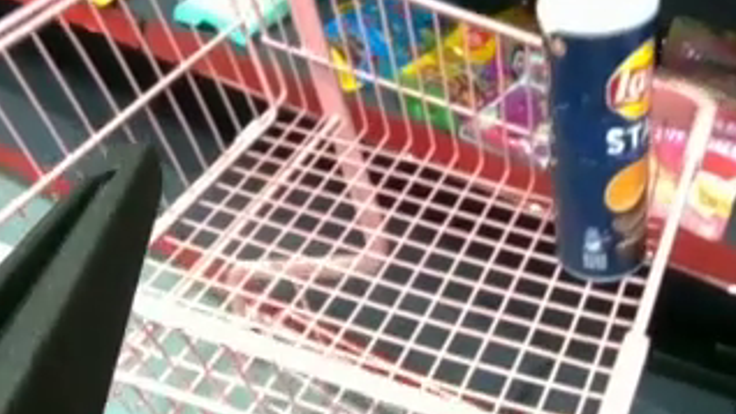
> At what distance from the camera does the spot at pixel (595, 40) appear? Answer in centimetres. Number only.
41.6
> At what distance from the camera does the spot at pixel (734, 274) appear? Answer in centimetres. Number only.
69.1
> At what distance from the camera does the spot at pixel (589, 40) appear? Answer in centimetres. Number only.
41.7
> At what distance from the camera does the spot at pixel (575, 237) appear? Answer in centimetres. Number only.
52.0
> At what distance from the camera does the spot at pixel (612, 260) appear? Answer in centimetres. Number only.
52.3
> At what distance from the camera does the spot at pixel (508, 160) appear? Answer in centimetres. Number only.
79.0
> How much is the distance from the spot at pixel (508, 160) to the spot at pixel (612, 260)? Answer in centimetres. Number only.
28.2
